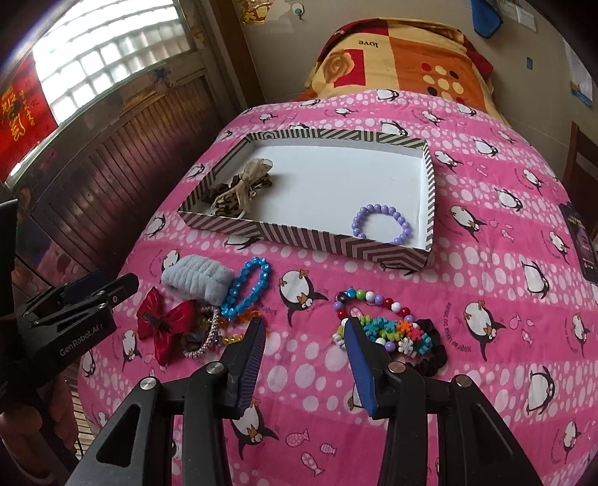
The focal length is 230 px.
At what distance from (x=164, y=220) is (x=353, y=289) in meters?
0.334

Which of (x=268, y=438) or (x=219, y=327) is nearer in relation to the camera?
(x=268, y=438)

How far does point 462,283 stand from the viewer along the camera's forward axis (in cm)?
19.5

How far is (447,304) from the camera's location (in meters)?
0.188

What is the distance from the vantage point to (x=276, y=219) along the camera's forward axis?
0.290 m

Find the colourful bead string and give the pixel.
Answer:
[378, 329]

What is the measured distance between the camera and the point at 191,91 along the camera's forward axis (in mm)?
475

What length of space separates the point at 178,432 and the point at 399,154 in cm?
48.2

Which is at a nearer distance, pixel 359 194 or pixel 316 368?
pixel 316 368

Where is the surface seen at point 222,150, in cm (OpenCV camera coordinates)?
(-16.7, -24.5, 42.8)

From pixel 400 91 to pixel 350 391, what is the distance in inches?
22.66

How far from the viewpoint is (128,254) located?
1.425 ft

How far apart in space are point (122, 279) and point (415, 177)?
0.370 meters

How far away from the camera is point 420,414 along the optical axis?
0.051 meters

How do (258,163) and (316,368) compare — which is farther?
(258,163)

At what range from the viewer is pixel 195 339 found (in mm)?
210

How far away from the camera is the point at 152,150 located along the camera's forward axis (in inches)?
17.23

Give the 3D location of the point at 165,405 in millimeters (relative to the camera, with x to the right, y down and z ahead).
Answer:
(-48, 49, 60)
